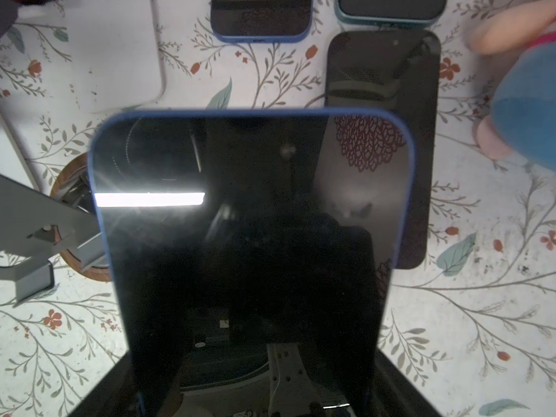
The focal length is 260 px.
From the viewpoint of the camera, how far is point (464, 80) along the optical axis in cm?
18.7

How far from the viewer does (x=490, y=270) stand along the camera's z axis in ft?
0.63

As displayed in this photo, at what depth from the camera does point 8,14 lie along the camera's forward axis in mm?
184

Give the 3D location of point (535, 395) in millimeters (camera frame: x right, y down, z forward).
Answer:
(174, 120, 195)

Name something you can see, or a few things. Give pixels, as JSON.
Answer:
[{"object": "blue-edged phone", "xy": [248, 241]}]

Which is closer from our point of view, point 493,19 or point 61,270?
point 493,19

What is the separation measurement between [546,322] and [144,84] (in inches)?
12.63

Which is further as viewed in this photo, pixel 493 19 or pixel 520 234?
pixel 520 234

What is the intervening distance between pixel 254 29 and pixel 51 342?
274 millimetres

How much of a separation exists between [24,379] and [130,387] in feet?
0.73

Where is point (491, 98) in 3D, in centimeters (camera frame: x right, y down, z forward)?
(14.2, -6.9, 18.7)

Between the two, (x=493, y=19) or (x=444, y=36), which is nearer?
(x=493, y=19)

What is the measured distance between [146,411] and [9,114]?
0.24 m

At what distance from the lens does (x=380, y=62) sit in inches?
6.99

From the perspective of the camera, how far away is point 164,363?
74 millimetres

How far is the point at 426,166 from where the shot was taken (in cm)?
18.1

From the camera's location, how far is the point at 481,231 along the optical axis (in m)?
0.19

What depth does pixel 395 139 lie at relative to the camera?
57 mm
